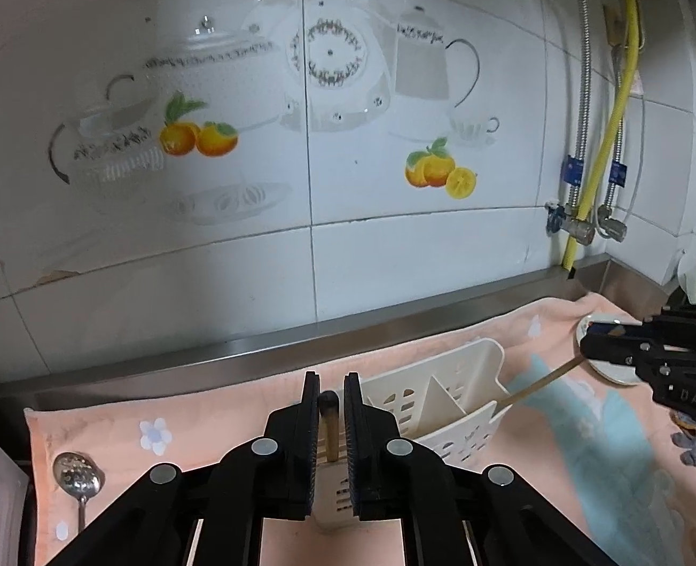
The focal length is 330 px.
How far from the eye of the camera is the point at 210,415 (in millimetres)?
304

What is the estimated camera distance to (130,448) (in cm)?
27.3

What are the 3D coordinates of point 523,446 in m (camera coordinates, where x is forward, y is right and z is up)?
(0.320, 0.215, -0.192)

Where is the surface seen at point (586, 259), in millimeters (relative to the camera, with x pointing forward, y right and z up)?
(520, 467, 52)

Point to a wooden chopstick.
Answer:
[328, 427]

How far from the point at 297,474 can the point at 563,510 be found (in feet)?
1.168

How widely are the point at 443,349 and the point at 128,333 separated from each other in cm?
36.9

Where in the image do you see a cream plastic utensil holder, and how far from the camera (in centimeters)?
(440,409), 26.9 centimeters

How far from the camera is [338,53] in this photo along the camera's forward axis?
0.781 ft

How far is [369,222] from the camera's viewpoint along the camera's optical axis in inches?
12.88

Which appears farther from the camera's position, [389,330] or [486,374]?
[389,330]

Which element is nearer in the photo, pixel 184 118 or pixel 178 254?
pixel 184 118

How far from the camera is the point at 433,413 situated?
27.8 centimetres

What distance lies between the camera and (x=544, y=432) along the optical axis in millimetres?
333

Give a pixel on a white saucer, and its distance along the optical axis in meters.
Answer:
(606, 371), 0.387 meters

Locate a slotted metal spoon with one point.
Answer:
(77, 475)

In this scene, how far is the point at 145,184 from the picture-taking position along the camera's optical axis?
0.748 ft

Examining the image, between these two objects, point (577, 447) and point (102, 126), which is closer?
point (102, 126)

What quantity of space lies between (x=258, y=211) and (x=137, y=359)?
20.1 cm

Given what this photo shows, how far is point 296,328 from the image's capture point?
34.7 centimetres

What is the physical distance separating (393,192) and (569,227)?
297 millimetres
